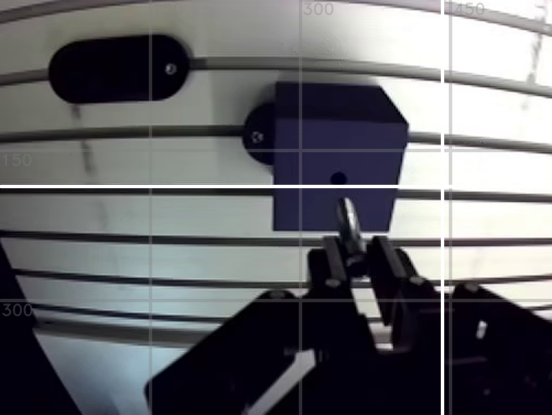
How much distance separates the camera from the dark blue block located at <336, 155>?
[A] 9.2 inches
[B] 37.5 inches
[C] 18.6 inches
A
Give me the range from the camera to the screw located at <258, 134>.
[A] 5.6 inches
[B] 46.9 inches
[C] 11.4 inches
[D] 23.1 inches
C
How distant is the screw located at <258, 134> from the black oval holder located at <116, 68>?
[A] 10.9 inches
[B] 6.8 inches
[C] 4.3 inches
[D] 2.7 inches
C
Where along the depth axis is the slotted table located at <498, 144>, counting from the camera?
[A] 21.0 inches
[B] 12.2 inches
B
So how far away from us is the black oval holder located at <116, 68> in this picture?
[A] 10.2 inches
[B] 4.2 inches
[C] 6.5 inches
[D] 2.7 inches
A
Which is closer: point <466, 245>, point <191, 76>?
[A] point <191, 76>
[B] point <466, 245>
A
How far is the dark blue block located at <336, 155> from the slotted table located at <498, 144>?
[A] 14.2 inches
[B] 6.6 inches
B
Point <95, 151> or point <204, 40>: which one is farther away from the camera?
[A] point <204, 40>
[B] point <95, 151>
B
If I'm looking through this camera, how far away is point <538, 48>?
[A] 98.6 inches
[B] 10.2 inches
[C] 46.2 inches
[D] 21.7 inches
B
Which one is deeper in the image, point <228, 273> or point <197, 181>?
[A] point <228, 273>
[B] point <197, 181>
A
